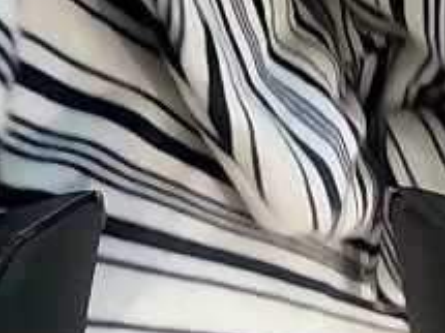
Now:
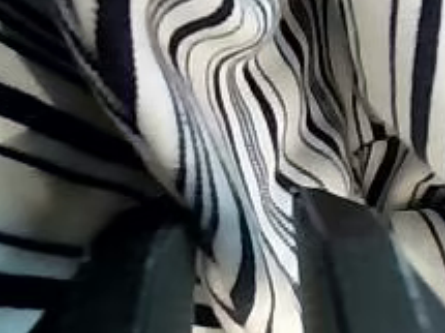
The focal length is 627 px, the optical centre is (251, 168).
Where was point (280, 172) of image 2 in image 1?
[270, 48]
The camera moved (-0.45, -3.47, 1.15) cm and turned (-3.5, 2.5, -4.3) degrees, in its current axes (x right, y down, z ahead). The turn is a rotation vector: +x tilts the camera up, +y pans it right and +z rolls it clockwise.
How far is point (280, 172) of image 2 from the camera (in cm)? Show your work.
In image 1: (270, 48)
Lens distortion: small
Without the rotation = (270, 48) rotated by (3.5, -2.5, 4.3) degrees = (253, 9)
Disparity in y = 9 - 172 = -163 px
Pixels from centre = 9 - 168 = -159 px
Depth = (focal length * move down - pixels from centre * move ahead) / disparity = (627 * (-3.47) - (-159) * 1.15) / (-163) = (-2175.69 - (-182.85)) / (-163) = -1992.84 / (-163) = 12.2 cm
